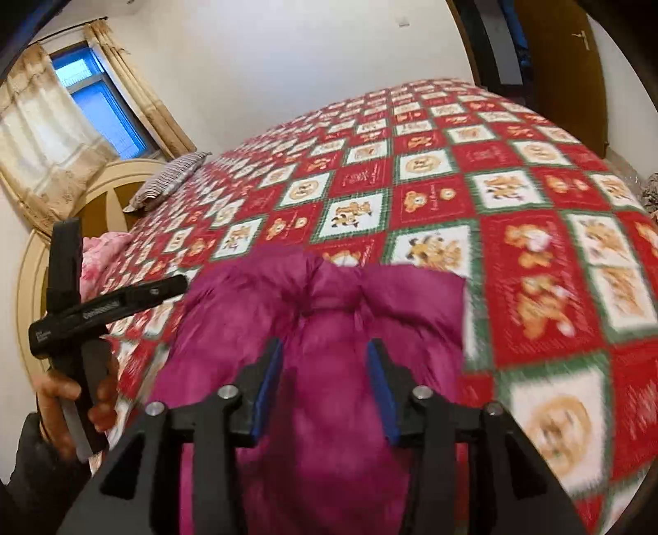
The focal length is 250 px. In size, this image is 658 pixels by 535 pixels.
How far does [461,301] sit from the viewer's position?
14.5cm

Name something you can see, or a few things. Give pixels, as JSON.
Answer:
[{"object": "curtained window", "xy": [82, 107]}]

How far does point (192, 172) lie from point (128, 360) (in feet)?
4.317

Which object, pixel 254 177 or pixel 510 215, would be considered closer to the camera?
pixel 510 215

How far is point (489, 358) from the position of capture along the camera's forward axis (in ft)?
0.431

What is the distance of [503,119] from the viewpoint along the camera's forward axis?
0.316 metres

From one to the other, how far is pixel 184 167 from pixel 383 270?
154.0cm

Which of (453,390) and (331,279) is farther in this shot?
(331,279)

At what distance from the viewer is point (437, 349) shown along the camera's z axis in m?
0.133

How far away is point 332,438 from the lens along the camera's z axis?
0.107 m

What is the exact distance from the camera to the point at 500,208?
202 millimetres

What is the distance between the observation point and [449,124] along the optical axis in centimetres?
36.8

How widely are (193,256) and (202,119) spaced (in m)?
2.043

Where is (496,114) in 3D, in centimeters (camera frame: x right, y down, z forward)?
(35.0, -33.7, 33.8)

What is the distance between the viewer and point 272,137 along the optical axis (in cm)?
86.2

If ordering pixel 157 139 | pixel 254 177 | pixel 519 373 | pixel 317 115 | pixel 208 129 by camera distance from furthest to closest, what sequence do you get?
1. pixel 208 129
2. pixel 157 139
3. pixel 317 115
4. pixel 254 177
5. pixel 519 373

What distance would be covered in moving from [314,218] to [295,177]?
168mm

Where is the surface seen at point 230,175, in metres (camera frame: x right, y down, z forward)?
(-0.281, -0.324, 0.693)
